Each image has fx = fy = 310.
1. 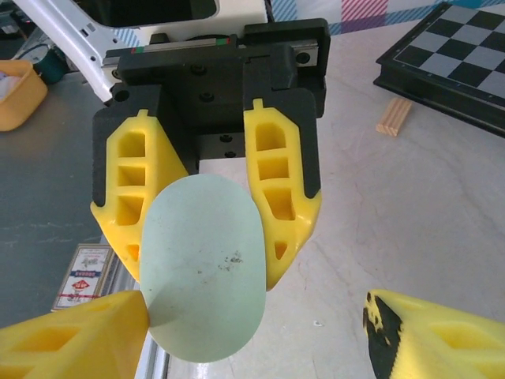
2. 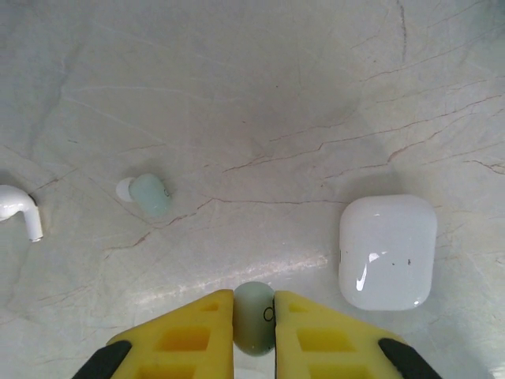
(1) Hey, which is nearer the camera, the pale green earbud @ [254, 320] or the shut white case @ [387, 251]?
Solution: the pale green earbud
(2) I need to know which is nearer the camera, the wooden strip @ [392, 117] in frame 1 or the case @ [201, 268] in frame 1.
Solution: the case
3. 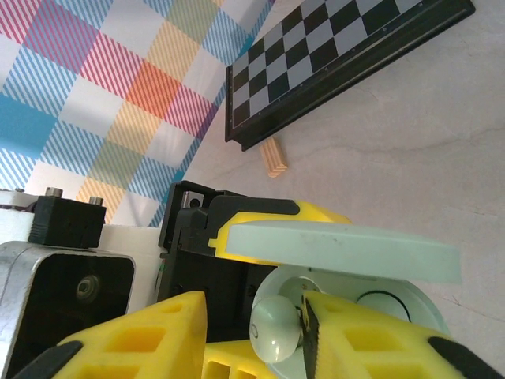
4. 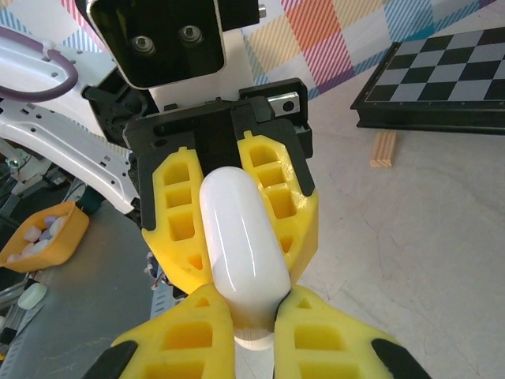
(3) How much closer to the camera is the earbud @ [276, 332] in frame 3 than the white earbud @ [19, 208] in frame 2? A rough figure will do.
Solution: 0.07 m
